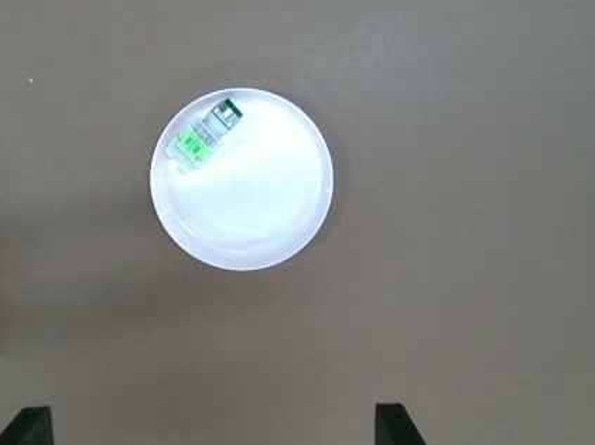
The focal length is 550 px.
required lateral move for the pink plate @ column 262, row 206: right
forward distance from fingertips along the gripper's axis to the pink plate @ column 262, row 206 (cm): 41
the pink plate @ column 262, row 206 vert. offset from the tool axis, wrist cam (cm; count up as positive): 2
